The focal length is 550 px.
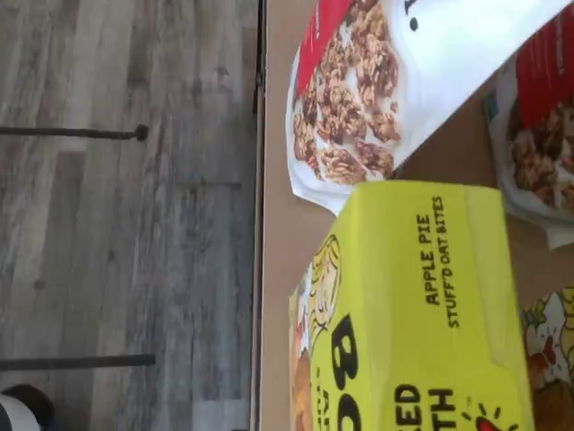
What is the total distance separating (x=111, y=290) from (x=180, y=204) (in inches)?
8.26

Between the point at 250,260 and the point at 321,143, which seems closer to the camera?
the point at 321,143

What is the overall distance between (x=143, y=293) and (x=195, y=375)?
7.13 inches

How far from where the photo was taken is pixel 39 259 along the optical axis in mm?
1047

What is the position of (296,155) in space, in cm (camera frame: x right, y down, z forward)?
(0.6, -3.5, 31.8)

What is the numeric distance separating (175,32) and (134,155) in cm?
32.4

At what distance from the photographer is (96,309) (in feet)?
3.331

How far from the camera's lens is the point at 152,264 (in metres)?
1.055

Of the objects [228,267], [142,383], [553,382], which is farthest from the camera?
[228,267]

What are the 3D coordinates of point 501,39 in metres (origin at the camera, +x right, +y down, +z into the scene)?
(0.066, -0.054, 0.171)

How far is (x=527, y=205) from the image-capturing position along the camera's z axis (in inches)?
12.78

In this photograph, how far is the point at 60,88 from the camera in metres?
1.199

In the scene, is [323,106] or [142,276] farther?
[142,276]

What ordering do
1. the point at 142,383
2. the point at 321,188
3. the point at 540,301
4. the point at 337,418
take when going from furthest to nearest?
the point at 142,383 → the point at 321,188 → the point at 540,301 → the point at 337,418

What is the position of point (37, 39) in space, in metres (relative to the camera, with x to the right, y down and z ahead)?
(-0.550, -0.387, 1.246)

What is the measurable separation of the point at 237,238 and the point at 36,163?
1.419 ft

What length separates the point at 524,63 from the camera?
32.7 cm

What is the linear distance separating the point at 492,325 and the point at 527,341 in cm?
13.0

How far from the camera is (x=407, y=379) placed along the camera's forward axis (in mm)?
150

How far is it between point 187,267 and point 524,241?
0.796 metres

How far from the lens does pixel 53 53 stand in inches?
48.55

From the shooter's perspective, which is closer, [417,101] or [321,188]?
[417,101]

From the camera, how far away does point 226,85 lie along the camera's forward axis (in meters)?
1.231
